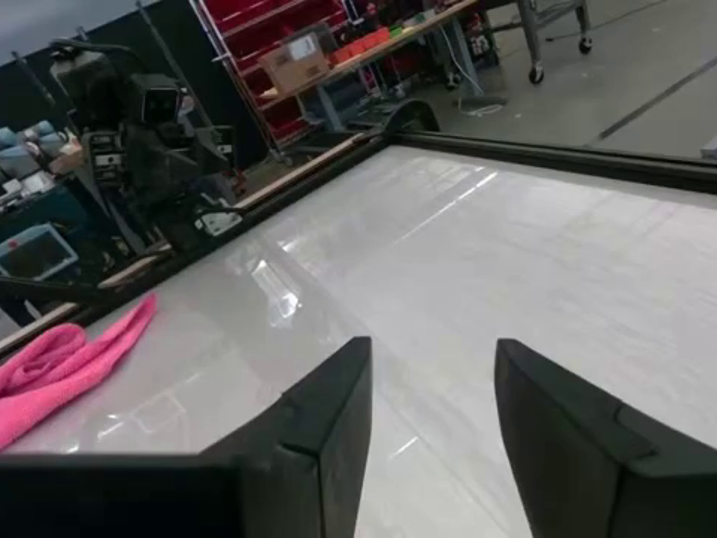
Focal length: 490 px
1. Distance of the surface at x=99, y=410 from the lens?
487 millimeters
2. How far away does the surface at x=53, y=23 sit from the point where this was shot?
3446 millimeters
3. What's the distance from my viewpoint to the surface at x=444, y=35?
3225 millimeters
4. What is the direct line distance between the surface at x=601, y=232 and the surface at x=444, y=35?
3263 millimeters
5. Checking: how far is the surface at x=421, y=233 from the surface at x=480, y=183?
104 millimeters
6. Is the surface at x=529, y=33 at less than 7000 millimeters from the camera? Reply YES or NO.
YES
